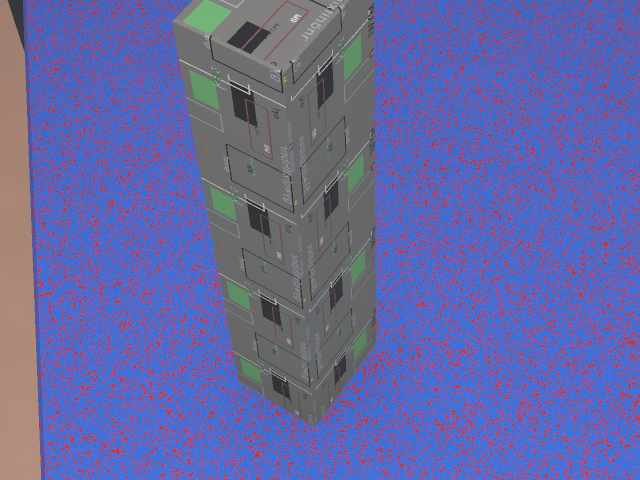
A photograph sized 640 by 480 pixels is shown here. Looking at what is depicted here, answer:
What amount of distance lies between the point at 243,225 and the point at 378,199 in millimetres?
160

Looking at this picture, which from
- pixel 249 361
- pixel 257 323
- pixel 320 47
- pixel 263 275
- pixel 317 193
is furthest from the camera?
pixel 249 361

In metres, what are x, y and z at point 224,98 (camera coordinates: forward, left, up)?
(0.364, 0.027, 0.040)

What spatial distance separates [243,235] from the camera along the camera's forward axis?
419 mm

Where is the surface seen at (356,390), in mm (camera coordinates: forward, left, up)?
(512, -14, -59)

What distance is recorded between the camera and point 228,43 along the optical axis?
34.4 cm

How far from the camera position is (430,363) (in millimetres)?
518

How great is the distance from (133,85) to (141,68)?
11mm

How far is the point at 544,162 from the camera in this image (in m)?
0.57

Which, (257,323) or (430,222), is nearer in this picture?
(257,323)

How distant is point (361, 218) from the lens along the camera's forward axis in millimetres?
440

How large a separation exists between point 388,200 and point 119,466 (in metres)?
0.16

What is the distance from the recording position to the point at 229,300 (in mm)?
463

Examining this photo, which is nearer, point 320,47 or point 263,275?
point 320,47

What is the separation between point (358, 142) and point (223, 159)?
44 mm

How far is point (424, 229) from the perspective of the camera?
555 millimetres

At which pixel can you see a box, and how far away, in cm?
[288, 185], 37.9 cm

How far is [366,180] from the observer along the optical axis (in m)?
0.43
